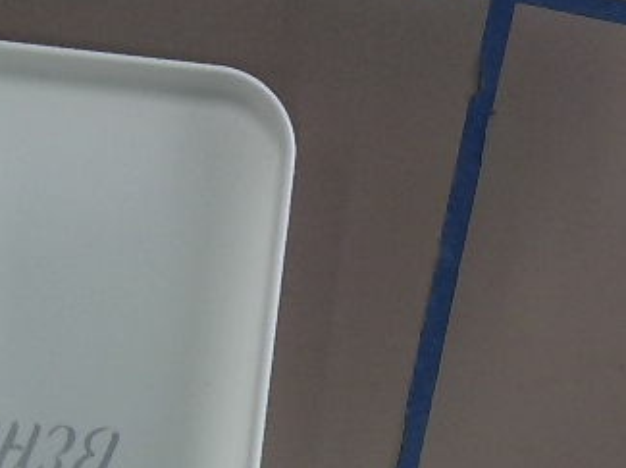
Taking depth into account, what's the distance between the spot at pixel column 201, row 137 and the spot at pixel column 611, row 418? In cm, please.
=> 20.5 cm
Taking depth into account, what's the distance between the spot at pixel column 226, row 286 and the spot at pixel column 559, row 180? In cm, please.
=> 14.3 cm
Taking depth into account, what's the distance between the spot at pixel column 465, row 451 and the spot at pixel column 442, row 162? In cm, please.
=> 11.9 cm
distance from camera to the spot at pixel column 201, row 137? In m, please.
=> 0.363 m
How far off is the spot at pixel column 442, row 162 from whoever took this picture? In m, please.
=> 0.367 m
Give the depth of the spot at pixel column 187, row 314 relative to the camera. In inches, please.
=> 14.2 in
